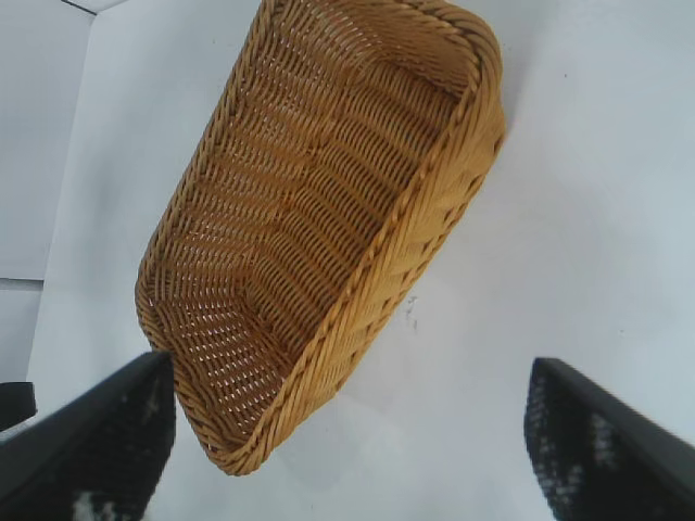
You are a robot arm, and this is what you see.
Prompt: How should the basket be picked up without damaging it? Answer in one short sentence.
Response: Grip it gently by its rim and avoid squeezing the sides hard.

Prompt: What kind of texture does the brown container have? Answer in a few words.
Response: Woven, like wicker

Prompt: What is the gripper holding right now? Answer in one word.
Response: Nothing

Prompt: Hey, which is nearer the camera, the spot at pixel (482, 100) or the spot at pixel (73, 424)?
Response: spot at pixel (73, 424)

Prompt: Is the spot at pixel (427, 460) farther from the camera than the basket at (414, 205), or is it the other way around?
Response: spot at pixel (427, 460)

